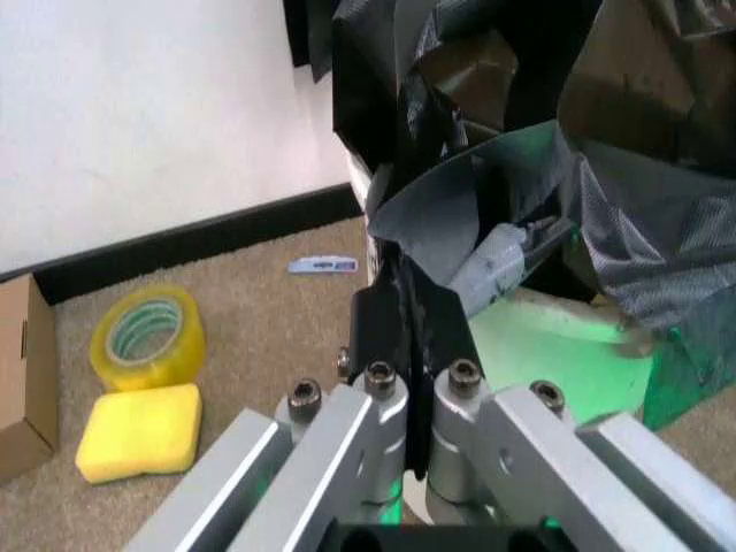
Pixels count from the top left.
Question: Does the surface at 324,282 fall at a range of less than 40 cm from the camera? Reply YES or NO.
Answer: NO

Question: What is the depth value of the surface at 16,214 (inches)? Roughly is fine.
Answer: Approximately 19 in.

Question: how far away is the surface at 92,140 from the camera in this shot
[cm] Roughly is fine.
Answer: Somewhere near 48 cm.

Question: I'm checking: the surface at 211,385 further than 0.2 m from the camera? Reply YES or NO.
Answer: YES

